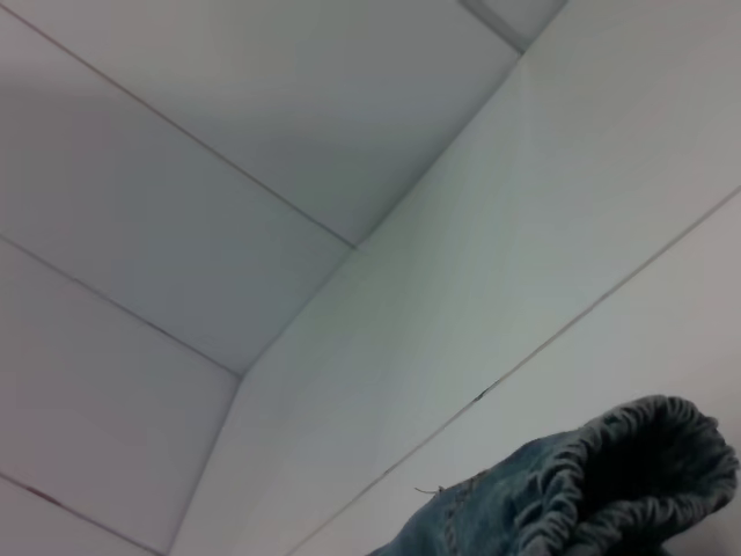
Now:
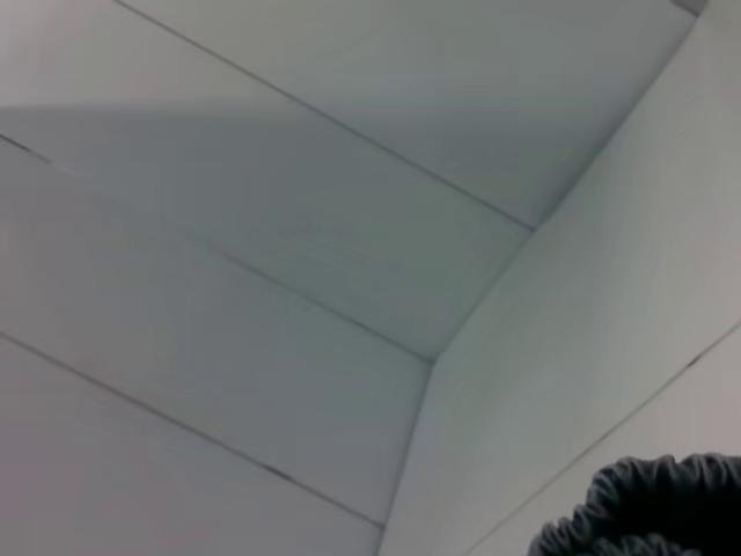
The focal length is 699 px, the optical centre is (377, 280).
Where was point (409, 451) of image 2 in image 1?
[204, 472]
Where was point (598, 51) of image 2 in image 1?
[426, 76]
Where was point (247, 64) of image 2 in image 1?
[50, 30]
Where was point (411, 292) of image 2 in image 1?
[223, 302]
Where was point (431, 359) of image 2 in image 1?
[240, 374]
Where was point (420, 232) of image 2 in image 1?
[237, 239]
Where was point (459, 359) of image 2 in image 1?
[267, 376]
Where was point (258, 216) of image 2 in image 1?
[53, 202]
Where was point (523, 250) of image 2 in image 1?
[342, 268]
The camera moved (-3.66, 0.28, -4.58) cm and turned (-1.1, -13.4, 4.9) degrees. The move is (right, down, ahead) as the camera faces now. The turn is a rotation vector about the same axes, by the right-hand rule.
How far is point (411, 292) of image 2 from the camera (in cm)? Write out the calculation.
In image 1: (223, 302)
Lens distortion: small
Corrected for the turn = (223, 302) rotated by (1.1, 13.4, -4.9) degrees = (391, 294)
Parallax in x = 391 - 411 = -20 px
Pixels from centre = 391 - 377 = 14 px
Depth = (focal length × move right - pixels from centre × move ahead) / parallax = (699 × (-3.66) - 14 × (-4.58)) / (-20) = (-2558.34 - (-64.12)) / (-20) = -2494.22 / (-20) = 124.7 cm
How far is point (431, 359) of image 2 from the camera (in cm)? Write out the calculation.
In image 1: (240, 374)
Lens distortion: small
Corrected for the turn = (240, 374) rotated by (1.1, 13.4, -4.9) degrees = (413, 363)
Parallax in x = 413 - 431 = -18 px
Pixels from centre = 413 - 377 = 36 px
Depth = (focal length × move right - pixels from centre × move ahead) / parallax = (699 × (-3.66) - 36 × (-4.58)) / (-18) = (-2558.34 - (-164.88)) / (-18) = -2393.46 / (-18) = 133.0 cm
